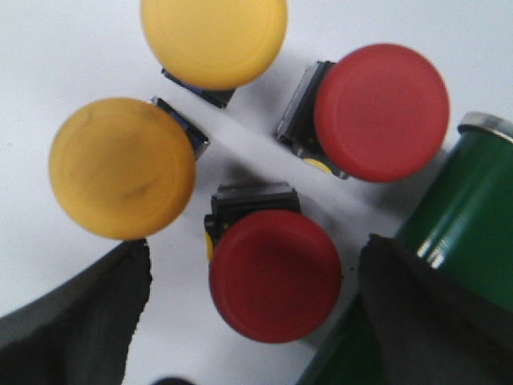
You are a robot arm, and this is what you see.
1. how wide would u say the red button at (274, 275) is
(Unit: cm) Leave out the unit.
3.7
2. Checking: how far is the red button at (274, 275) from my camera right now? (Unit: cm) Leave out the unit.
11.0
